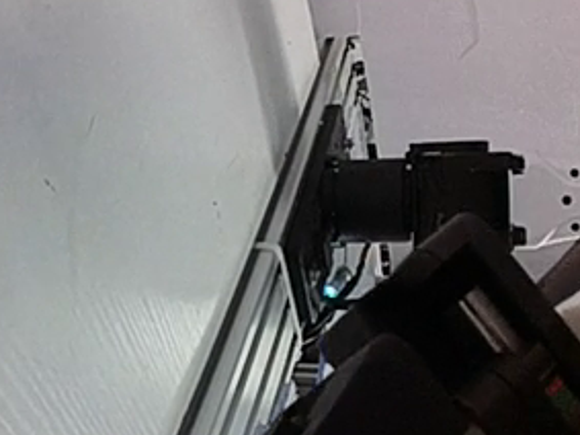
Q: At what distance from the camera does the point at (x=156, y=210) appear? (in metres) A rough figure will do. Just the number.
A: 0.30
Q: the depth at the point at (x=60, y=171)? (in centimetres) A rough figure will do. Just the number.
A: 22
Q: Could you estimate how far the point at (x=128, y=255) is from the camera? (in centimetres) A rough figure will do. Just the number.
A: 27
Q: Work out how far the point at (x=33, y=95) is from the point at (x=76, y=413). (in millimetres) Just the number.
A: 110
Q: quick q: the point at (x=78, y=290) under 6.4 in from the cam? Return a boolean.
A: False
